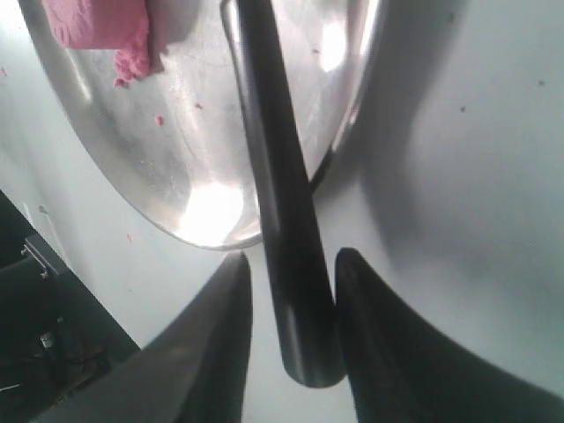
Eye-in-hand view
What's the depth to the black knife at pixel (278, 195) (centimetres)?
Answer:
about 11 cm
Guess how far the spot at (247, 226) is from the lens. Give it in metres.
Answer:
about 0.17 m
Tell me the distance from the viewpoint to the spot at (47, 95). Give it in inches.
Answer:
about 13 in
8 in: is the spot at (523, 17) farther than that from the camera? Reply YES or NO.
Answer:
NO
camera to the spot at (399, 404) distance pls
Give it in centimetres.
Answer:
about 6 cm
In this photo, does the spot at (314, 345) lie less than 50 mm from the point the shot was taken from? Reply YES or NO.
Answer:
NO
